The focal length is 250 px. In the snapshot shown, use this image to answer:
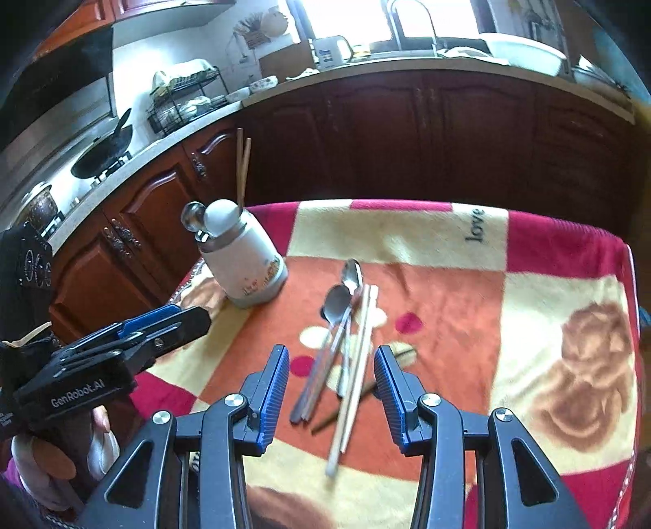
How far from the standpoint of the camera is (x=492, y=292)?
270 millimetres

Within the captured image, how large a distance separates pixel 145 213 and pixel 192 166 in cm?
27.4

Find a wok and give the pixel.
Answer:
(106, 155)

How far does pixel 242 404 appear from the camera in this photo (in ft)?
0.25

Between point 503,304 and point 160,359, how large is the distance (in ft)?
1.72

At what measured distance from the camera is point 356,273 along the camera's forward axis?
1.121ft

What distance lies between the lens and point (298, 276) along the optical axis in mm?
389

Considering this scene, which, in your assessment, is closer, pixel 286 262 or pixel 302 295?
pixel 302 295

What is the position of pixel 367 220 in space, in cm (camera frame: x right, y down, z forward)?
(6.0, -10.3, 36.9)

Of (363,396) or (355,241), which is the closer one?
(363,396)

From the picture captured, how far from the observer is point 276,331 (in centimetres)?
33.0

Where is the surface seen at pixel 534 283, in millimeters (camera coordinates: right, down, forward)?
(272, -7, 248)

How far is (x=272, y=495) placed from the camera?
18.7 cm

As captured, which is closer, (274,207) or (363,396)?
(363,396)

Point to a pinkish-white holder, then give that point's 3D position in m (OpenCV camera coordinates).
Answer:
[244, 261], at (-0.109, -0.037, 0.316)

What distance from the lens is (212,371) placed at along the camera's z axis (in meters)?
0.31

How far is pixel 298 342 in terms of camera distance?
310mm

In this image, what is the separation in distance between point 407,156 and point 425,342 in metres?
0.87

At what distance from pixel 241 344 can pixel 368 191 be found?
96.4 cm
